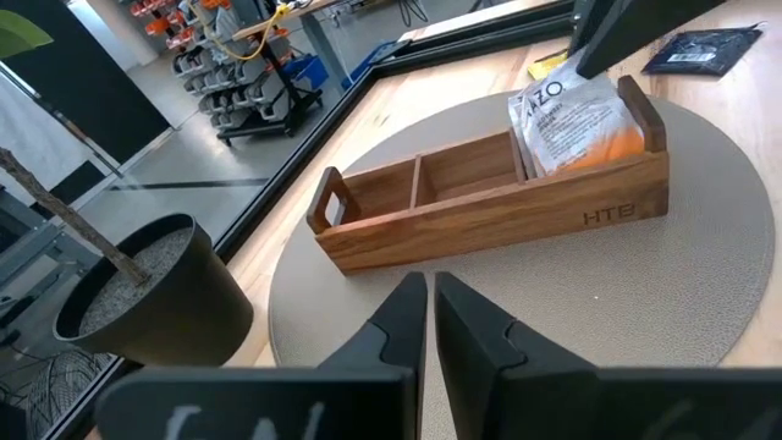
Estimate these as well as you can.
1. During a right-to-left gripper sweep in the camera's view, is the orange-and-white sachet seen at [574, 116] reached after or before the gripper's present spot?
before
2. Would a small pan to the left move the orange-and-white sachet seen at [574, 116] closer to the edge of the picture?
yes
